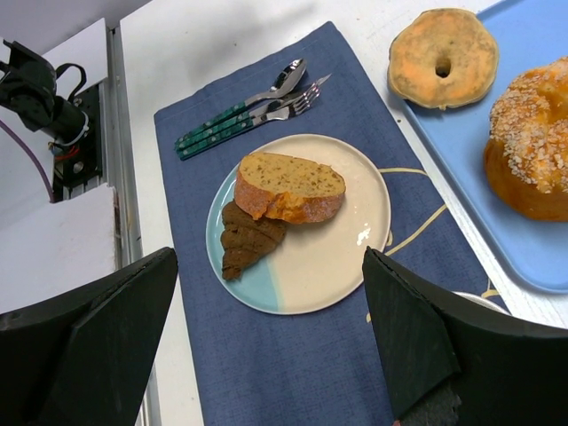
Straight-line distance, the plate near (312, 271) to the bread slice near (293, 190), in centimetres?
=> 8.5
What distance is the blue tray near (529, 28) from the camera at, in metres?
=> 0.376
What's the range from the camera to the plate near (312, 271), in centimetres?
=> 35.5
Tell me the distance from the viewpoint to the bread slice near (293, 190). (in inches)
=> 13.3
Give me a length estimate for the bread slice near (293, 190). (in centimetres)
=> 10.7
